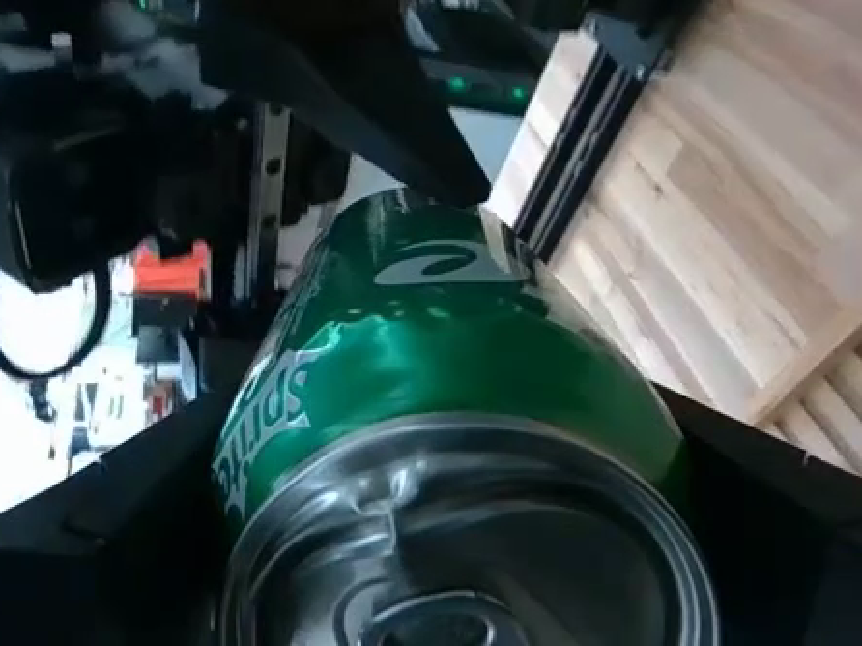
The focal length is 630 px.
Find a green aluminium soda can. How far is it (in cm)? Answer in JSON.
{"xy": [453, 461], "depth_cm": 6.9}
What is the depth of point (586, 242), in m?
0.700
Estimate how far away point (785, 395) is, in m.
0.456
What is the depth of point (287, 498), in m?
0.072
